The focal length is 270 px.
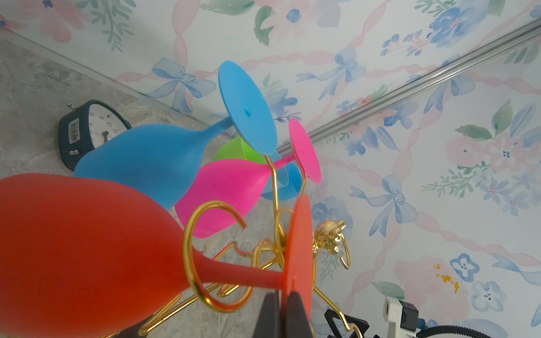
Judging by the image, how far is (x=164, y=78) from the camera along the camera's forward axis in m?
0.555

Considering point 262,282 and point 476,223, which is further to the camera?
point 476,223

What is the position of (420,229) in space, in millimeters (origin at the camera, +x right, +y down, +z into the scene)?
(433, 163, 763)

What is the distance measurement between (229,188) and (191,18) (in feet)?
1.008

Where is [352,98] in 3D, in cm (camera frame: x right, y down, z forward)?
(26.0, -20.8, 82.8)

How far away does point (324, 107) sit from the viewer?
2.736 feet

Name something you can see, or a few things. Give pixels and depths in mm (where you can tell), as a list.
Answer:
- red wine glass (50, 260)
- hanging blue glass (145, 160)
- green glass (232, 152)
- clock (87, 125): 363 mm

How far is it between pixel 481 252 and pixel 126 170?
0.834 metres

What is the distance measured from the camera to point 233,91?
7.68 inches

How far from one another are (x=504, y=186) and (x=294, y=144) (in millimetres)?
720

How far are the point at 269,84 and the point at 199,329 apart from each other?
0.507 metres

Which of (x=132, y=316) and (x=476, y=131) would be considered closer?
(x=132, y=316)

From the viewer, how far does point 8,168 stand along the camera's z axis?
0.327 m

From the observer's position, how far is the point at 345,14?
525 millimetres

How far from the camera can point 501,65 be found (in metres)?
0.727

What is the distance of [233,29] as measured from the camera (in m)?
0.492

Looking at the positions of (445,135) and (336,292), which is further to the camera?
(336,292)

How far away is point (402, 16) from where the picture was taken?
0.567 meters
